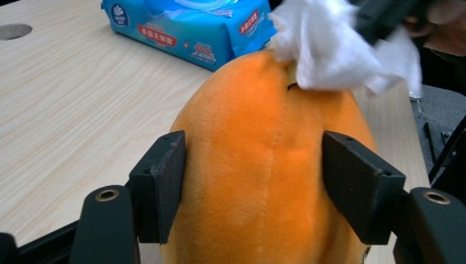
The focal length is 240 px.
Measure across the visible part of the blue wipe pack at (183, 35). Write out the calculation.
Real size ≈ 19.4 cm
Endpoints: (126, 35), (272, 35)
Apparent size = 272 - 126 = 146 px
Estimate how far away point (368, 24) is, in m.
0.092
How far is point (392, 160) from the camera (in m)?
0.220
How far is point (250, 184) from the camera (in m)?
0.081
